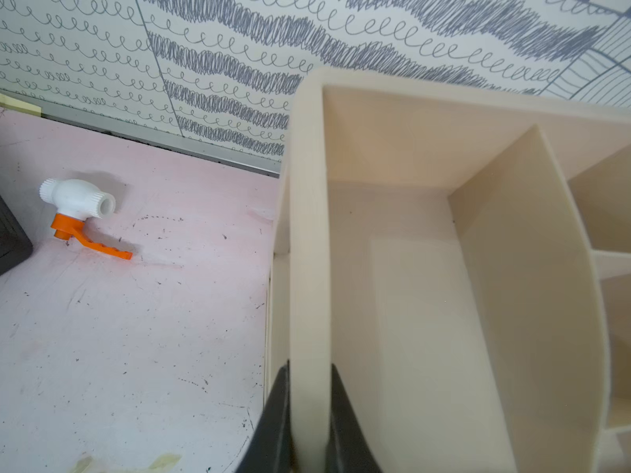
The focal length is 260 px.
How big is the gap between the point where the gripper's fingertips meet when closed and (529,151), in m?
0.138

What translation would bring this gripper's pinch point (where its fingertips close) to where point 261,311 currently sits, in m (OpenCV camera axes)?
(-0.064, 0.038, 0.232)

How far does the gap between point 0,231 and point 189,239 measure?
0.576 feet

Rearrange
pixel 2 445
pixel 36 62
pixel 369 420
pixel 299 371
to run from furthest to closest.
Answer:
pixel 36 62
pixel 2 445
pixel 369 420
pixel 299 371

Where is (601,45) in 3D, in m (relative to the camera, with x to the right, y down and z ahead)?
(0.242, -0.152, 0.228)

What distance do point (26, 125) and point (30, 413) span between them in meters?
0.344

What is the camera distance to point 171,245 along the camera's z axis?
0.334 metres

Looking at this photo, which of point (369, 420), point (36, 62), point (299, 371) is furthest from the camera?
point (36, 62)

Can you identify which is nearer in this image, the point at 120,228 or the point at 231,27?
the point at 231,27

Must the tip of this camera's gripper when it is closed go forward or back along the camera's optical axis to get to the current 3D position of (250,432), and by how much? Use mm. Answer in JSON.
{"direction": "forward", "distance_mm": 190}

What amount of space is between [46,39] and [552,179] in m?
0.497

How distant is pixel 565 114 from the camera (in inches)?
4.80

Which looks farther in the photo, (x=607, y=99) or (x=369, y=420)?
(x=607, y=99)

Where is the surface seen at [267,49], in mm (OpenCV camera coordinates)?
(-50, -183, 271)

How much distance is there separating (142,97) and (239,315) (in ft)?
1.006

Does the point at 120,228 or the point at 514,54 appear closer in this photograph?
the point at 514,54

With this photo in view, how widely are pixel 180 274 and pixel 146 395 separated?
0.122 m

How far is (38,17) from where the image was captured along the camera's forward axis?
0.275 metres

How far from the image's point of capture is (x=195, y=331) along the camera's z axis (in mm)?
307

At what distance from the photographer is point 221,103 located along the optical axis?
13.45 inches

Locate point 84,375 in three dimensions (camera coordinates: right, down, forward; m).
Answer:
(-0.241, 0.136, 0.272)

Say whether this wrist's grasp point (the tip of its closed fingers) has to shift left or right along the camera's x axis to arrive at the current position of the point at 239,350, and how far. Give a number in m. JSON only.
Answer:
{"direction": "left", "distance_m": 0.086}

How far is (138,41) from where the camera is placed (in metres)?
0.283

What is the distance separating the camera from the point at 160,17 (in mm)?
257

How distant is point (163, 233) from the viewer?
0.337 m

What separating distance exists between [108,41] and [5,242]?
230mm

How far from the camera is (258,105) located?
0.334m
